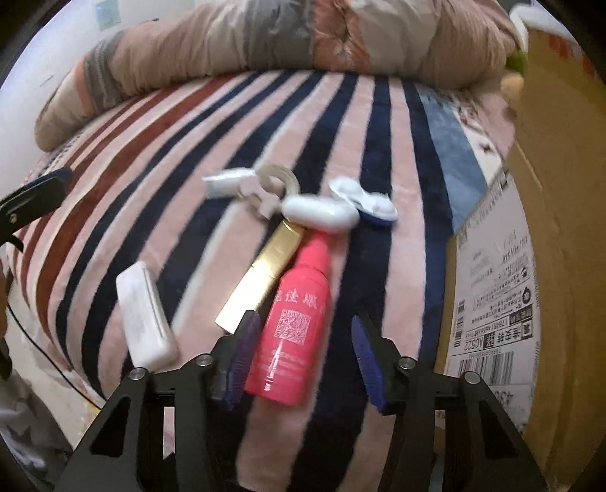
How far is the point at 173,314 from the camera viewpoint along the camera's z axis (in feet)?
0.484

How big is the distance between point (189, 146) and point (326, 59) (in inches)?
14.41

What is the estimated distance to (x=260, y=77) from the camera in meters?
0.390

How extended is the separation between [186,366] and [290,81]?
1.613 feet

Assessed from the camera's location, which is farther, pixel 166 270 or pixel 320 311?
pixel 166 270

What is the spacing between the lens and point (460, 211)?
187 mm

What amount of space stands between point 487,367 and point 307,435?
0.341 feet

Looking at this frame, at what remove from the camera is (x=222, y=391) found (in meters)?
0.066

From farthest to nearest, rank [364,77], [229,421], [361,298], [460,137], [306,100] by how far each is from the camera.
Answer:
[364,77] → [306,100] → [460,137] → [361,298] → [229,421]

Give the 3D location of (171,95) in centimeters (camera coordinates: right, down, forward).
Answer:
(-31.0, -38.3, 38.3)

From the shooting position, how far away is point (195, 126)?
283 mm

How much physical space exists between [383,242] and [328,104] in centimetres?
25.9

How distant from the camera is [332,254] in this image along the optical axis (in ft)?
0.553

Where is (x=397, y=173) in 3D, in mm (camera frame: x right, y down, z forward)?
(97, -86, 214)

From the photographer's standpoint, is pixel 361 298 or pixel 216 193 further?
pixel 216 193

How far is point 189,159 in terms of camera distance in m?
0.236

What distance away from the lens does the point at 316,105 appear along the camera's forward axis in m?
0.299

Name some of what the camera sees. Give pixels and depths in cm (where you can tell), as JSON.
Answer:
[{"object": "gold box", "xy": [261, 280], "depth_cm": 14.7}, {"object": "white oval case", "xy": [320, 213], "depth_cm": 15.7}, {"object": "cardboard box", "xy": [530, 265]}, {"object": "pink bottle", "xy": [295, 326], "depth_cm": 11.5}, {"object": "flat white case", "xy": [146, 314], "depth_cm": 13.0}, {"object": "small white bottle", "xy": [227, 182], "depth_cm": 18.7}]
